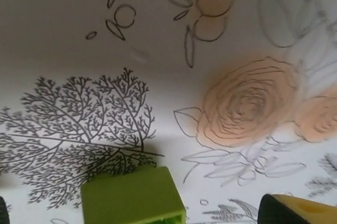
fingertip distance (the small lime-green plastic toy brick at pixel (x=134, y=215)): 0.3 cm
